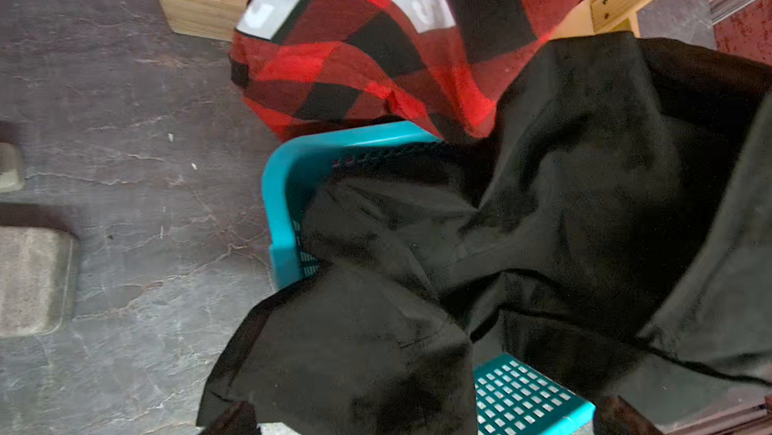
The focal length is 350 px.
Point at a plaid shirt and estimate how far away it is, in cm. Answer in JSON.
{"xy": [401, 14], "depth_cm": 16.8}
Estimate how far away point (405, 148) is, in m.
0.275
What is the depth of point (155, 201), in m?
0.287
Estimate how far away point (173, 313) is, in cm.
28.0
